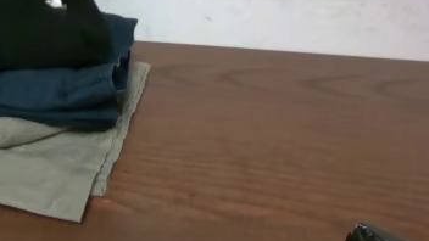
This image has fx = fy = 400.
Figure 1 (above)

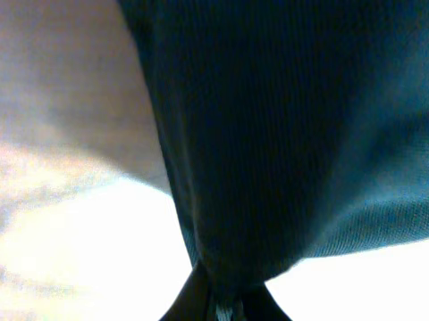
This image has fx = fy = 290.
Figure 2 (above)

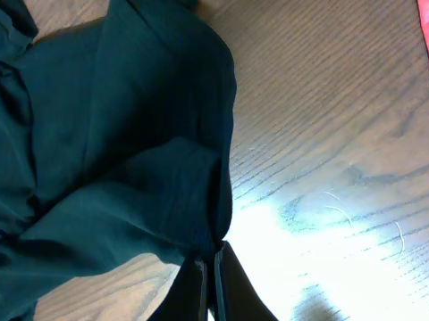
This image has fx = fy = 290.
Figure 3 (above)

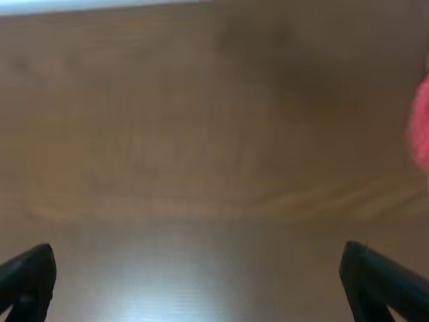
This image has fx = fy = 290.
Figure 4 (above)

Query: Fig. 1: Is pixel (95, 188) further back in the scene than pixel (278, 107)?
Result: No.
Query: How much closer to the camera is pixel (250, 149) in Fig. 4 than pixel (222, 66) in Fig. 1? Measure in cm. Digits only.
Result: 14.0
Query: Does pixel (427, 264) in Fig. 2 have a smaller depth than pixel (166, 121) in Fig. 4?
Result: Yes.
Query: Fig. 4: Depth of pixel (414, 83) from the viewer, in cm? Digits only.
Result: 42.3
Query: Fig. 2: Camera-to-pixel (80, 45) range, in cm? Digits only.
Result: 6.8
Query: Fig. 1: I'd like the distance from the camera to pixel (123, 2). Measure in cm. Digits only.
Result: 56.1
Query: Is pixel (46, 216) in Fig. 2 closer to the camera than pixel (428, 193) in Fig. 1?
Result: Yes.
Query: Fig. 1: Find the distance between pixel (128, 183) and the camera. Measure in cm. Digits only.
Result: 34.1
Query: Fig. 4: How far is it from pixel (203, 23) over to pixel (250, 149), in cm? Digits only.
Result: 21.4
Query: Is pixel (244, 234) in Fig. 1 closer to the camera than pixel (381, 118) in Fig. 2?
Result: No.
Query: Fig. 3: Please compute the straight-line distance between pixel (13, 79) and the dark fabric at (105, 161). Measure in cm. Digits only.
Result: 13.2
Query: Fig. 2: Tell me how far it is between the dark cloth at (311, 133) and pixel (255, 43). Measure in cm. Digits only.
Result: 3.0
